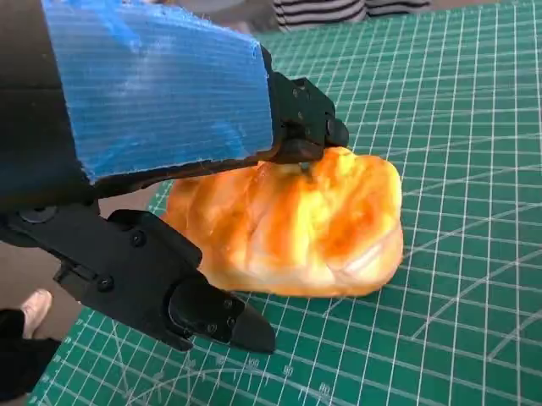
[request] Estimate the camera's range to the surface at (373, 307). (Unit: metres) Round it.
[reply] The distance between the lens and the surface at (373, 307) is 0.14 m.
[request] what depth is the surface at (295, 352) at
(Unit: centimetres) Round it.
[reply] From where the picture was taken, the surface at (295, 352) is about 14 cm away.
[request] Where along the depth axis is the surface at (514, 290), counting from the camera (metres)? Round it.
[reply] Along the camera's viewing axis, the surface at (514, 290) is 0.13 m out.
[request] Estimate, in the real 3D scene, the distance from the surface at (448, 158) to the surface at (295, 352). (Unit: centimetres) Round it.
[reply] A string stretched from the surface at (448, 158) to the surface at (295, 352) would measure 12 cm.
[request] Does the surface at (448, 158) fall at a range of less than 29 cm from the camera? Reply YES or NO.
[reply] YES.
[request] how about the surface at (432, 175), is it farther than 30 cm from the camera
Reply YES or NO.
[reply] NO.
